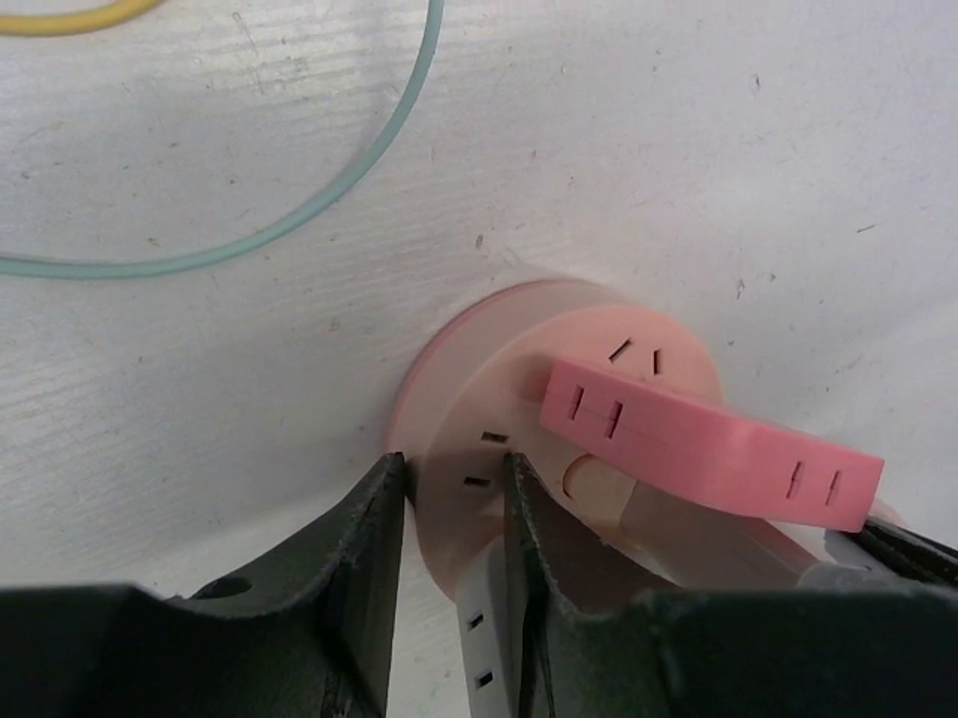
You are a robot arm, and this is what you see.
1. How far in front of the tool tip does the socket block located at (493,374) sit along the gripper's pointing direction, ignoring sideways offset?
1.2 centimetres
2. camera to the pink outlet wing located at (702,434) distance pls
10.0 centimetres
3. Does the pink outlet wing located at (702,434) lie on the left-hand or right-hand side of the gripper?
Right
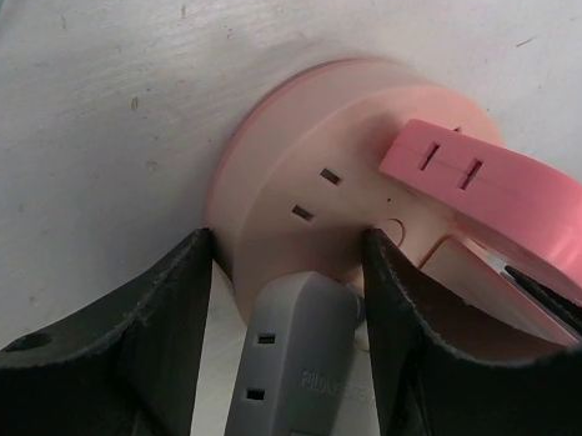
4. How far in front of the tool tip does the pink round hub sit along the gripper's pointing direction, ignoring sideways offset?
0.6 centimetres
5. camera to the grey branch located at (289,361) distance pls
10.9 centimetres
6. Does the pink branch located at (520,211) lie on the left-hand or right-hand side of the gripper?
Right
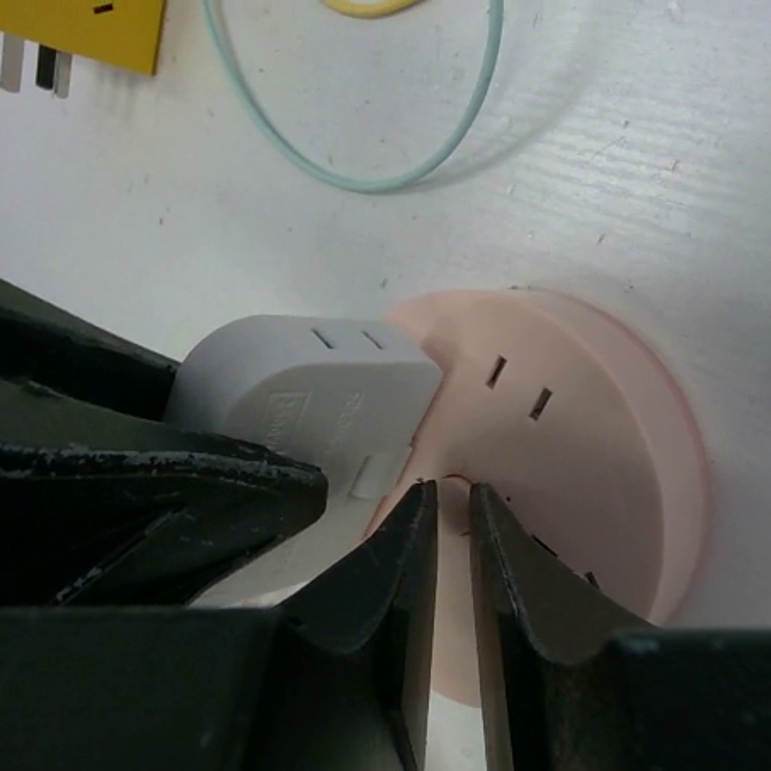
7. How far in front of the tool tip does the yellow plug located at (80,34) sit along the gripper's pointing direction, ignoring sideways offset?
16.4 centimetres
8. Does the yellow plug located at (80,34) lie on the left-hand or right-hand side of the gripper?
Left
